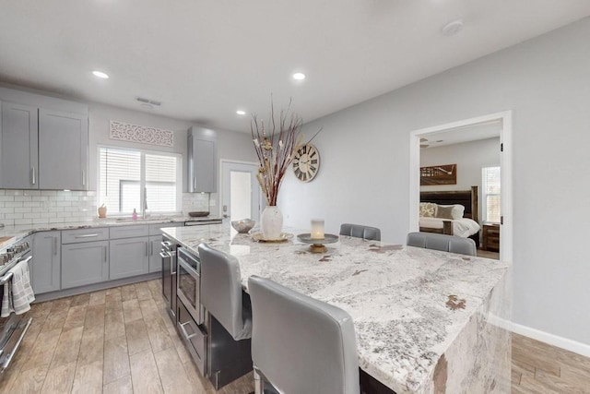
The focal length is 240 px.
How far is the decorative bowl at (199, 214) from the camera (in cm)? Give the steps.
Opposite edges: (188, 214), (209, 213)
Real size ≈ 38.6 cm
Apparent size = √((209 - 188)² + (214 - 213)²) = 21 px
Depth = focal length × real size / apparent size = 240 × 38.6 / 21 = 441.1 cm
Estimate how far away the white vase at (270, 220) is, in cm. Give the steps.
Opposite edges: (271, 205), (271, 240)
Real size ≈ 27.4 cm
Apparent size = 240 - 205 = 35 px
Depth = focal length × real size / apparent size = 240 × 27.4 / 35 = 187.9 cm
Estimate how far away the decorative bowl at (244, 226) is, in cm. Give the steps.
Opposite edges: (232, 226), (255, 222)
Real size ≈ 22.9 cm
Apparent size = √((255 - 232)² + (226 - 222)²) = 23 px
Depth = focal length × real size / apparent size = 240 × 22.9 / 23 = 239.0 cm
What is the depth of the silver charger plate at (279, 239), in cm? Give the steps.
Opposite edges: (251, 237), (292, 237)
Real size ≈ 34.1 cm
Apparent size = 292 - 251 = 41 px
Depth = focal length × real size / apparent size = 240 × 34.1 / 41 = 199.6 cm
